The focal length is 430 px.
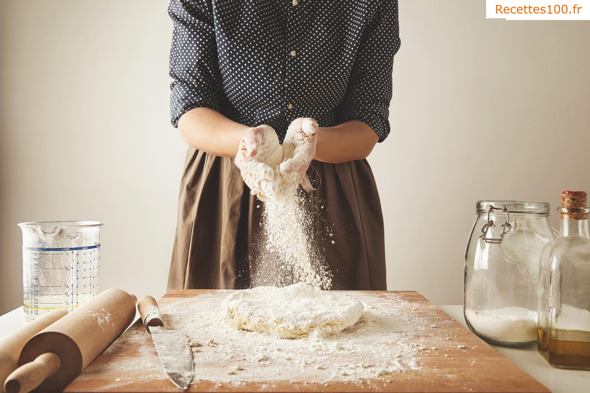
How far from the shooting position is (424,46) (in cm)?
220

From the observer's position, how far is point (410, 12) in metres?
2.17

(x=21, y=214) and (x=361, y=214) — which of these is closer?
(x=361, y=214)

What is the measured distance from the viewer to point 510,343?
2.35ft

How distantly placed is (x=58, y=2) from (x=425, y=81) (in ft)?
6.06

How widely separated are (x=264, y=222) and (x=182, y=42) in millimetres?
537

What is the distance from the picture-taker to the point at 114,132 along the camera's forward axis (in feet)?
7.13

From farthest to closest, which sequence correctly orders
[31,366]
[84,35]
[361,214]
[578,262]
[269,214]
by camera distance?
1. [84,35]
2. [361,214]
3. [269,214]
4. [578,262]
5. [31,366]

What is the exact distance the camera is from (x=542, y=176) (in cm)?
228

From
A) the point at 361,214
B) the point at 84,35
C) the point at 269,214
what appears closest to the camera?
the point at 269,214

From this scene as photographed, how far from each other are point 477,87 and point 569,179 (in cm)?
70

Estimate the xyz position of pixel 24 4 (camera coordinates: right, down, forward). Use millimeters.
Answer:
(-1307, -927, 2096)

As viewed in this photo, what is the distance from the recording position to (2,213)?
219 centimetres

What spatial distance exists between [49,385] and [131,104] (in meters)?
1.85

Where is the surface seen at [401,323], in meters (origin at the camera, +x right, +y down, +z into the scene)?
(0.20, 0.24, 0.81)

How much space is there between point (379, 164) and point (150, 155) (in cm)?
117

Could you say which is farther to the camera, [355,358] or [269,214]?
[269,214]

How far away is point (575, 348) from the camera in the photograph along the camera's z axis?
61cm

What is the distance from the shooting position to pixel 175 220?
2.23 m

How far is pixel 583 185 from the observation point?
7.55ft

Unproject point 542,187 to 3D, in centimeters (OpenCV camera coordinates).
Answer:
(130, -5, 228)

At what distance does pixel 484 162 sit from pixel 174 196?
162 cm

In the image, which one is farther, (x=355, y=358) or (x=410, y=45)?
(x=410, y=45)
